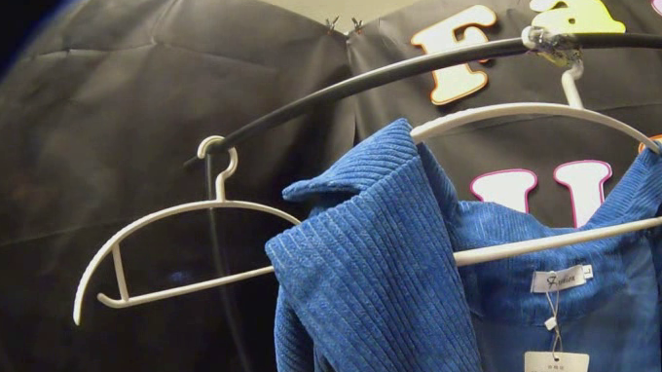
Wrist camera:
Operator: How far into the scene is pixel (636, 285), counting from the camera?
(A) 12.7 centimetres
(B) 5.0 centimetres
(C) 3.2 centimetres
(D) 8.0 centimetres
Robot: A
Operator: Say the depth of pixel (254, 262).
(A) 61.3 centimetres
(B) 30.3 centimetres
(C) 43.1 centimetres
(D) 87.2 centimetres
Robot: A
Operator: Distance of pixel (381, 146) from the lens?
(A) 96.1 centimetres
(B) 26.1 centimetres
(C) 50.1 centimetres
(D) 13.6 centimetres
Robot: D
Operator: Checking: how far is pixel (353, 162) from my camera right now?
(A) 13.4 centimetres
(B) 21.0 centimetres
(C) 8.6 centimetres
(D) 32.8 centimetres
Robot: A
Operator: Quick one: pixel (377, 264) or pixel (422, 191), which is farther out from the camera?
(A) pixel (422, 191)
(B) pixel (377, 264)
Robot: A
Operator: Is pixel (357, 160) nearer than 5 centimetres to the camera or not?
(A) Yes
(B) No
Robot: B
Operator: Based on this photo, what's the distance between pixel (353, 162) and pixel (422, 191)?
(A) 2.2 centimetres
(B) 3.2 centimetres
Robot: B
